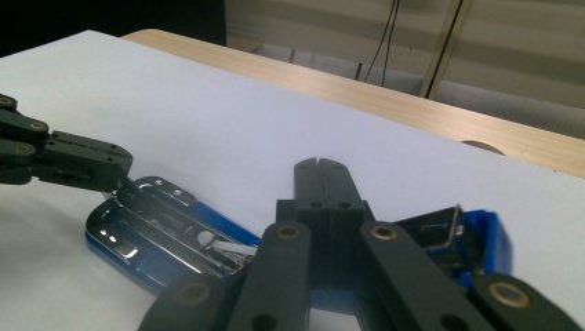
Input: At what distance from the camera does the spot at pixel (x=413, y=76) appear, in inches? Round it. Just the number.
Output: 52
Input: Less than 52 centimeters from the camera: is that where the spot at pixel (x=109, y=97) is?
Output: Yep
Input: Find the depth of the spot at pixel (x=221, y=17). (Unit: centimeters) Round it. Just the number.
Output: 117
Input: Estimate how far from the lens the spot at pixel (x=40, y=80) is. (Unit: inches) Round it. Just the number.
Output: 13
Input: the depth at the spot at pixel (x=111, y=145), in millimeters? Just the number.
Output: 169
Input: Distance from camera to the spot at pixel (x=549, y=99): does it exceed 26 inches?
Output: Yep
